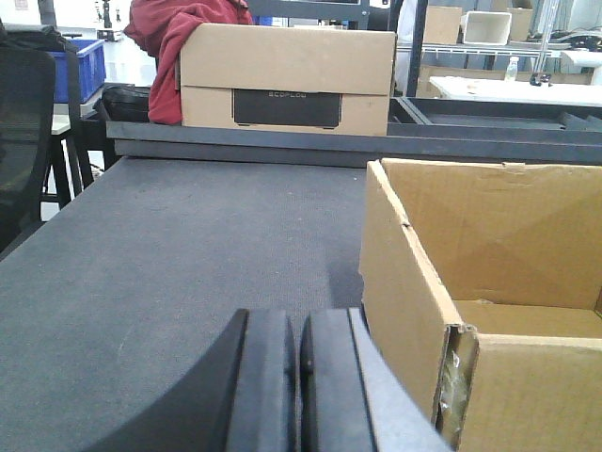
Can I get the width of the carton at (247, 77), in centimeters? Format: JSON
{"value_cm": 20.6}
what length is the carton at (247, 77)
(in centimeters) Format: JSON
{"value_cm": 44.5}
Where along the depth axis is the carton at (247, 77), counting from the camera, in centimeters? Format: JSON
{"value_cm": 97.4}
